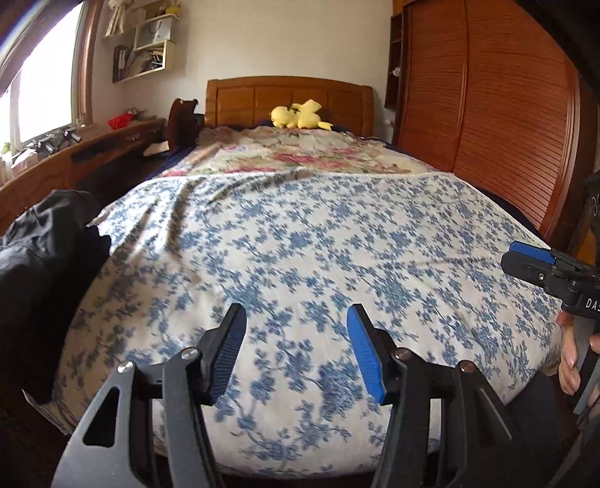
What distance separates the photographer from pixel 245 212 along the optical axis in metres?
0.544

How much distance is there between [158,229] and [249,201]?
252 millimetres

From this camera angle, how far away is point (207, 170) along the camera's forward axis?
83.8 cm

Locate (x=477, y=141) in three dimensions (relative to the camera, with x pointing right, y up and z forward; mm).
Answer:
(919, 555, 811)

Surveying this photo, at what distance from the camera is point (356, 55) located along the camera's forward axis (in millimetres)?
1479

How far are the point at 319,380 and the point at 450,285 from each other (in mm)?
302

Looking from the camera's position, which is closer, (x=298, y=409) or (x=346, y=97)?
(x=298, y=409)

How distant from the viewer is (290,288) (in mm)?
345

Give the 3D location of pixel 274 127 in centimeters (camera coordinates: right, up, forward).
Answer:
(-17.0, 89.5, 151.4)

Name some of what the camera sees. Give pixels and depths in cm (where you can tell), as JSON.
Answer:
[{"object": "pink-flowered quilt", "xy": [293, 154], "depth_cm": 114.4}, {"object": "black garment", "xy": [49, 255]}, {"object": "slatted wooden wardrobe", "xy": [488, 105]}, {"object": "blue-flowered bedspread", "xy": [300, 244], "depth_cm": 44.7}, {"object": "wooden headboard", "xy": [289, 94], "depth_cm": 159.9}, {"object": "yellow plush toy", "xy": [300, 115], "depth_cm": 156.7}]

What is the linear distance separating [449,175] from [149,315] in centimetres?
112.7

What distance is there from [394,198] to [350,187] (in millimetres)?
153

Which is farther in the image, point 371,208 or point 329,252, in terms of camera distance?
point 371,208

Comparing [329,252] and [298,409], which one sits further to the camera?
[329,252]

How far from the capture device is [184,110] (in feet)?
3.573

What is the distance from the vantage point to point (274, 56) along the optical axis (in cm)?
144.4

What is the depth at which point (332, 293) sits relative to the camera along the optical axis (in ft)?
1.124

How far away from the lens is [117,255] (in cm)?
34.9
